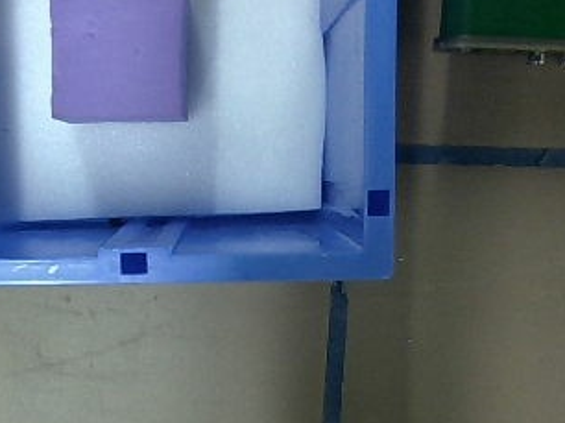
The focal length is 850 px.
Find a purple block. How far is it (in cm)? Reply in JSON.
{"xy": [119, 23], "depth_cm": 36.2}
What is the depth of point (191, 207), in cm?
43.2
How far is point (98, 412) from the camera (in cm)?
49.1
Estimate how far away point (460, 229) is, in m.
0.464
